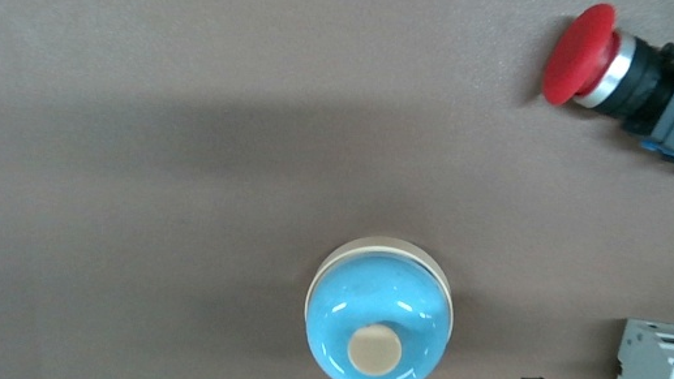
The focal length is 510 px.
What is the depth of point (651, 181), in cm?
21.0
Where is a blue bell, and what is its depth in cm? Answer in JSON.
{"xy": [377, 315], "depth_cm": 18.9}
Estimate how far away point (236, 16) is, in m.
0.200
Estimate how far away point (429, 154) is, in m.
0.211
